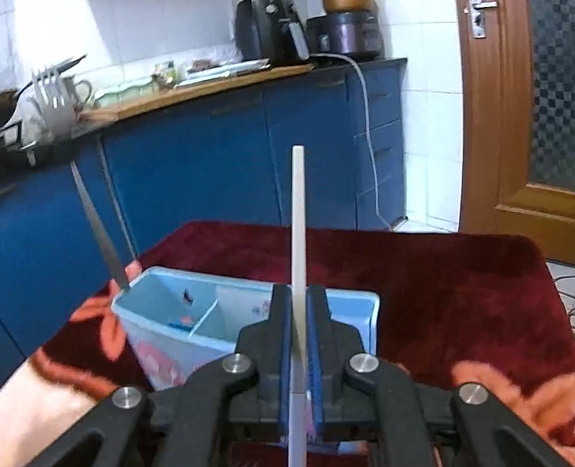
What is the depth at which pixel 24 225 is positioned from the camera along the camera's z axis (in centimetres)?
60.0

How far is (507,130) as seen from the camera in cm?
108.9

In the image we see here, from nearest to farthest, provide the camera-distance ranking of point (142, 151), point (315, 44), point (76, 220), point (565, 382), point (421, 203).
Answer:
1. point (565, 382)
2. point (76, 220)
3. point (142, 151)
4. point (315, 44)
5. point (421, 203)

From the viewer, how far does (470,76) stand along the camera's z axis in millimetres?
1091

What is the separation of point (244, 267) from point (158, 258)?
0.14m

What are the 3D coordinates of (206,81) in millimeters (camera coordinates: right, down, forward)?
(-240, -440, 952)

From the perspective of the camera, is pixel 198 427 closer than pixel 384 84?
Yes

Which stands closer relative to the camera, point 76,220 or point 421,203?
point 76,220

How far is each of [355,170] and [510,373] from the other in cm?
113.1

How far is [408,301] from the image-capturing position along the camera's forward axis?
14.42 inches

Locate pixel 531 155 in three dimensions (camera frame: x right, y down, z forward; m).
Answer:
(0.907, -0.273, 1.072)

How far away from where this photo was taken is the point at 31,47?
82.0 cm

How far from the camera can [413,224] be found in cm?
165.7

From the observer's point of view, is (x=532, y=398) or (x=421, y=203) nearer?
(x=532, y=398)

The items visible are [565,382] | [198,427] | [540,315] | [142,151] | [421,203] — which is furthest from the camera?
[421,203]

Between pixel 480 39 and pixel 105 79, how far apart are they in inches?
52.62

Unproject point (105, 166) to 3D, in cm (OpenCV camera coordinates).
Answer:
(-40.1, -14.0, 70.1)

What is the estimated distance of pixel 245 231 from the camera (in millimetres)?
557

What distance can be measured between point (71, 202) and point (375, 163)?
1.13 m

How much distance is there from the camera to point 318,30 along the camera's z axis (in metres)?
1.27

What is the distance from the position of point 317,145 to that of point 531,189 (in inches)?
33.30

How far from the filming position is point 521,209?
1180 millimetres

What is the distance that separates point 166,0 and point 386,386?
1445 mm
